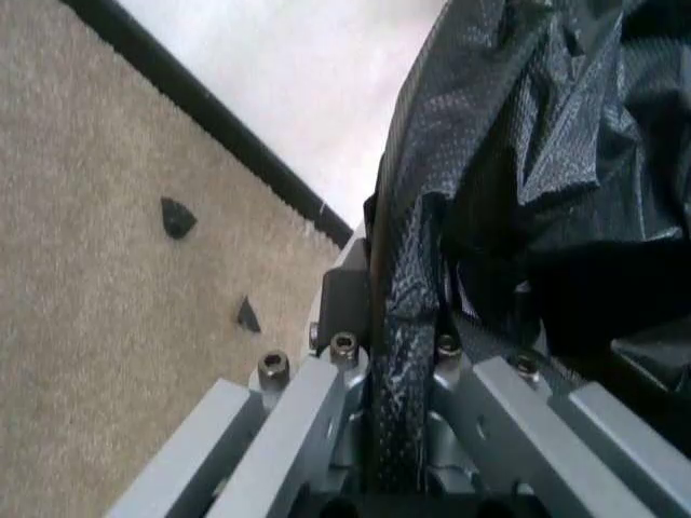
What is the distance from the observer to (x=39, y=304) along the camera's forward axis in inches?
13.60

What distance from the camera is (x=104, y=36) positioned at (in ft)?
1.402

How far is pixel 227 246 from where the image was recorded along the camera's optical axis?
527mm

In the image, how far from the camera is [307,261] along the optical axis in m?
0.655

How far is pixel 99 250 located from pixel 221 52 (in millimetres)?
230

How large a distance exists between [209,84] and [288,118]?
0.111 meters

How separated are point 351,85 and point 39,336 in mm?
401

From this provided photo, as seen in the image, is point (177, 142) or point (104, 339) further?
point (177, 142)

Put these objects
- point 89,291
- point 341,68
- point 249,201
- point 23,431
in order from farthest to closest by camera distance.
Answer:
point 249,201, point 341,68, point 89,291, point 23,431

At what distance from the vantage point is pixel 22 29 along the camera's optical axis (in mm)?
373

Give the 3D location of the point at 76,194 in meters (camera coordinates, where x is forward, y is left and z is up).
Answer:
(0.386, 0.297, 0.056)

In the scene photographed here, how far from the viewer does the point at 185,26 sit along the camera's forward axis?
1.377 ft

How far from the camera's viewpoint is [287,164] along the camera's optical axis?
57.9 centimetres

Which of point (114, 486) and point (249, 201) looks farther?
point (249, 201)

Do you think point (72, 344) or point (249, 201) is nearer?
point (72, 344)

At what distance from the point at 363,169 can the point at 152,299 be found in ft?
1.100

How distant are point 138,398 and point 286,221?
0.318m

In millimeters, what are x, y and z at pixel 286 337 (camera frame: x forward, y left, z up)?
(587, 94, -95)

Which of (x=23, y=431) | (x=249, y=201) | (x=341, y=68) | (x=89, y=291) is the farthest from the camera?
(x=249, y=201)

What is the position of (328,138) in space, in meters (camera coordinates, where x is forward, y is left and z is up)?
(0.527, 0.021, 0.138)

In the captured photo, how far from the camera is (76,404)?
35.3cm

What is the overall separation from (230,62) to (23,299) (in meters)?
0.298

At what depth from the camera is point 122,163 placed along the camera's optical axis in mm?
429
